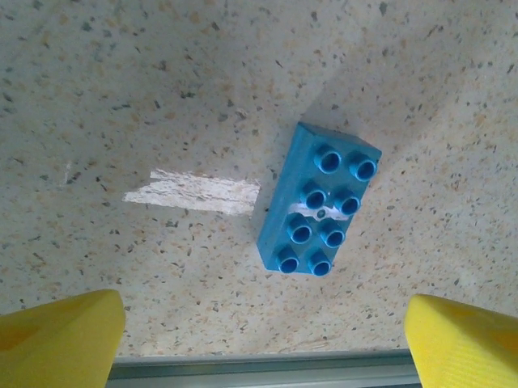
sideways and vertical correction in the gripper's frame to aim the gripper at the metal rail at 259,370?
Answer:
Left: 2 mm, then down: 124 mm
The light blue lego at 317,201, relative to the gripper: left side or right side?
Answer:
Right
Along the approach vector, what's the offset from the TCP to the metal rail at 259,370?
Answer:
62 mm
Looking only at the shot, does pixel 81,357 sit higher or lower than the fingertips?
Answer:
Lower
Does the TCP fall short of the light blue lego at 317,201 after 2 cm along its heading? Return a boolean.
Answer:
True
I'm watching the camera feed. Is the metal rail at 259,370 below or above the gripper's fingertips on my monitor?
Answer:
Below
